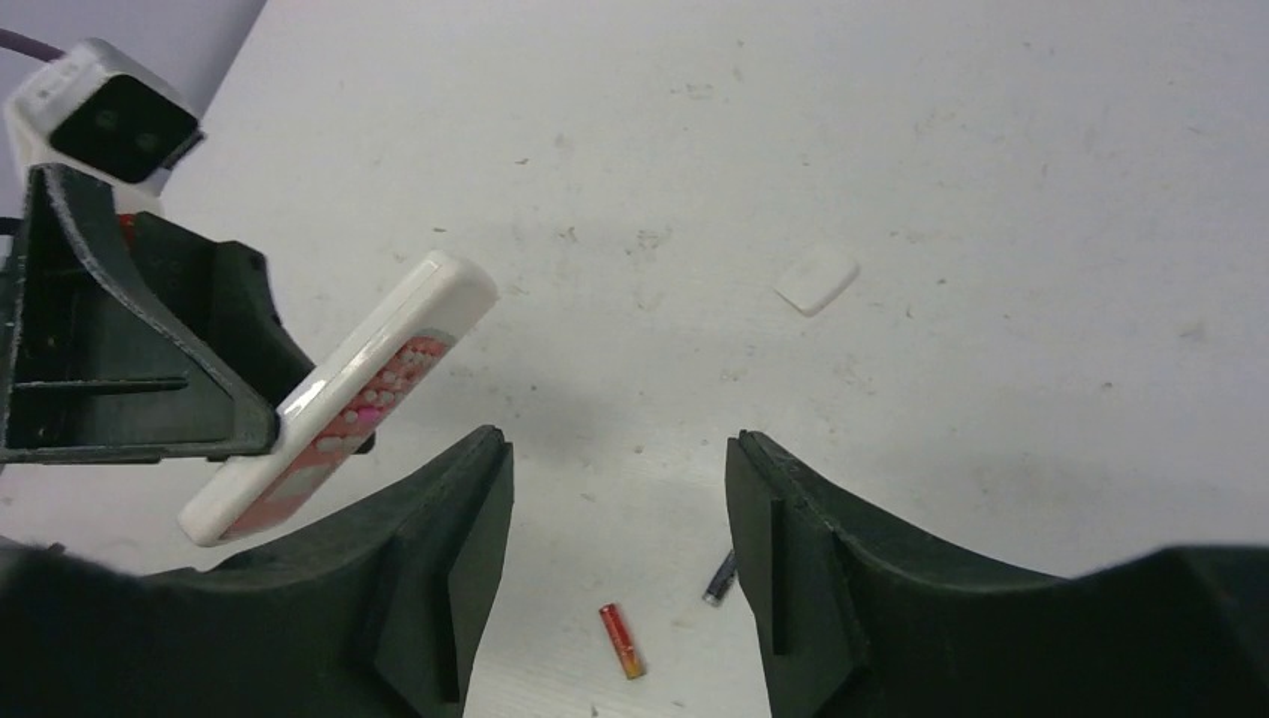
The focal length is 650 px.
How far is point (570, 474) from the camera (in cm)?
43.4
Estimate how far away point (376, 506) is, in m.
0.095
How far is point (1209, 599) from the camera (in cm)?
3.2
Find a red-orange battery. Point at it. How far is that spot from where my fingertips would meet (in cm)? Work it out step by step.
Where the fingertips would meet: at (616, 437), depth ≈ 14.9 cm
Red-orange battery: at (632, 664), depth ≈ 37.1 cm
Forward = object depth - fingertip depth = 37.1 - 14.9 = 22.2 cm
Right of the fingertips ≈ 0.4 cm
Down from the fingertips ≈ 15.8 cm
Total distance = √(forward² + right² + down²) = √(22.2² + 0.4² + 15.8²) = 27.3 cm
